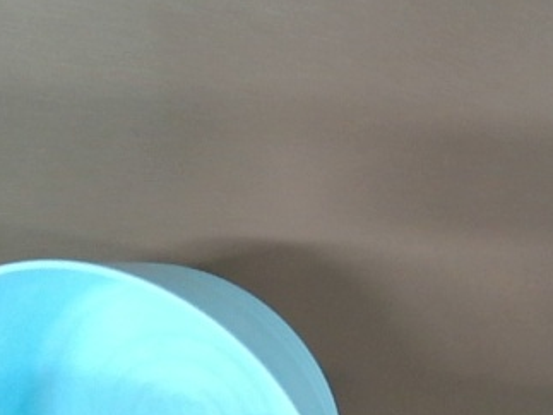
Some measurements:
### What is the distance between the camera and the point at x=291, y=225? Use a full sentence.
From the viewpoint of this photo, the point at x=291, y=225 is 20.3 centimeters away.

### Camera-to-point at x=0, y=67 range? Use a full sentence.
The z-distance from the camera to the point at x=0, y=67 is 21.0 centimeters.

### Find the distance between the point at x=476, y=395 and the camera. Use a full sentence.
From where the picture was taken, the point at x=476, y=395 is about 20.3 centimeters away.

### Straight-line distance, the point at x=38, y=136 to the point at x=165, y=324? Use a full sentence.
A straight line from the point at x=38, y=136 to the point at x=165, y=324 would be 6.9 centimeters long.

